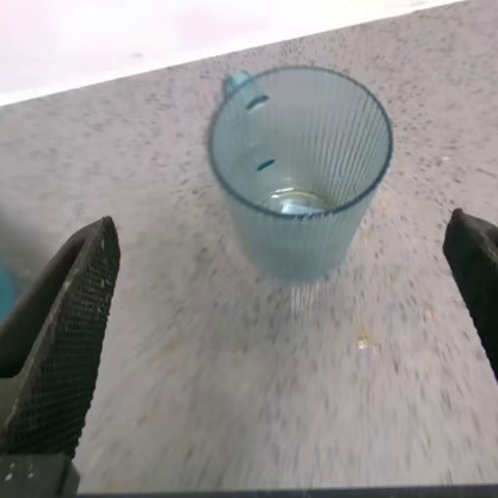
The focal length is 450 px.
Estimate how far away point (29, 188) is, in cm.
34.1
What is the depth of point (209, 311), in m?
0.288
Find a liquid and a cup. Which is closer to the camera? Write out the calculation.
Liquid: at (292, 201), depth ~ 31.3 cm
Cup: at (302, 130), depth ~ 25.9 cm
Comparison: 25.9 < 31.3
Closer: cup
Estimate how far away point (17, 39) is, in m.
0.329
